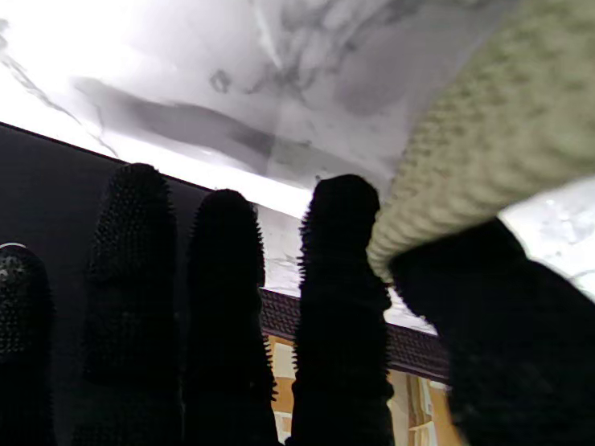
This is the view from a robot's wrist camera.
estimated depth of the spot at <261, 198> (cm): 16.1
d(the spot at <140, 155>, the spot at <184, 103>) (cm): 4.4
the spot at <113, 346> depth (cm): 8.5
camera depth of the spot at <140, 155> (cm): 14.2
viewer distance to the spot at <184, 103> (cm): 10.7
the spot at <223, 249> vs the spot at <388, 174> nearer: spot at <223, 249>
